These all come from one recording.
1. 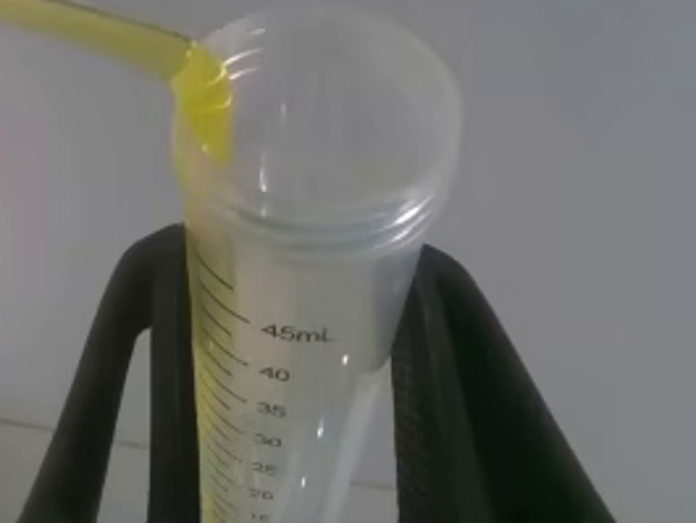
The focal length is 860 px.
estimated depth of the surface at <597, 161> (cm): 32.7
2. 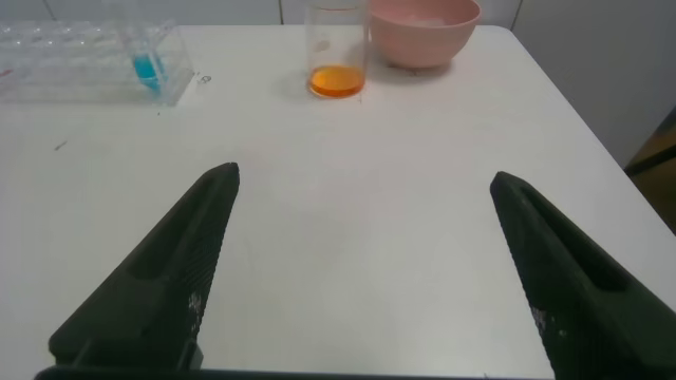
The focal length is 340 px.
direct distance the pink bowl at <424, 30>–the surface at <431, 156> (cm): 15.9
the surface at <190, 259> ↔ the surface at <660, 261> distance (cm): 33.8
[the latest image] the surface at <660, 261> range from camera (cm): 26.1
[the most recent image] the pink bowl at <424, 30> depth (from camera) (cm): 39.5
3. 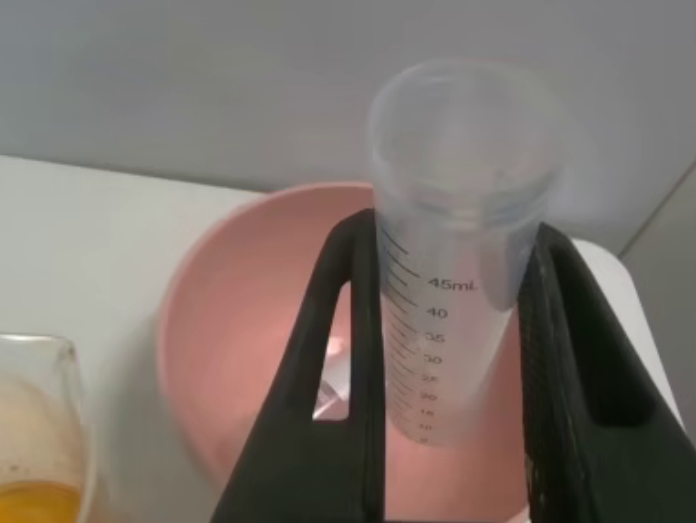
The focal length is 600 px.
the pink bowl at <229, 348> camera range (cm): 23.0
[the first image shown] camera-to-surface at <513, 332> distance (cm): 37.2
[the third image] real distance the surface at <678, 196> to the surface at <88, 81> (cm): 33.1
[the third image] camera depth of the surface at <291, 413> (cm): 8.3
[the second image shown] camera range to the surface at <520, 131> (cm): 37.7
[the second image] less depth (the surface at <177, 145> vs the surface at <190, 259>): surface at <190, 259>
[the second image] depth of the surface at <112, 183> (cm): 32.9
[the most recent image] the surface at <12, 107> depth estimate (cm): 30.1
